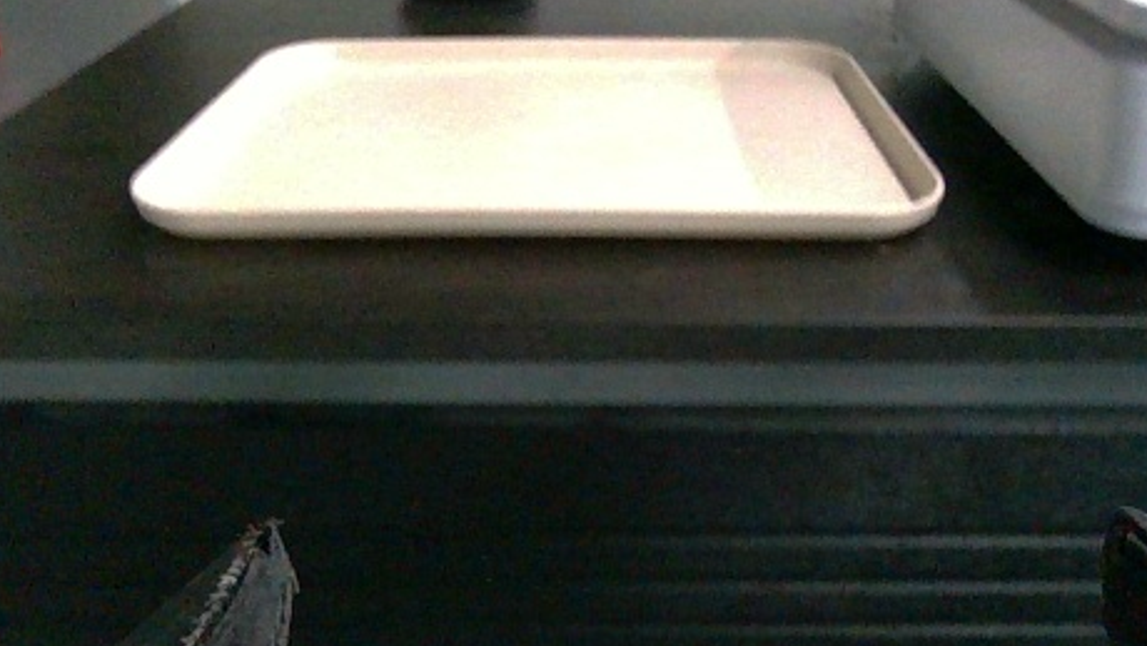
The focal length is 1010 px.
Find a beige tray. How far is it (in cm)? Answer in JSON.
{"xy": [342, 138], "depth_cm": 46.7}
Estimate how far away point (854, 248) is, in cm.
36.3
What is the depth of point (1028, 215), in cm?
38.2
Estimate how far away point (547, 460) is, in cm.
34.2
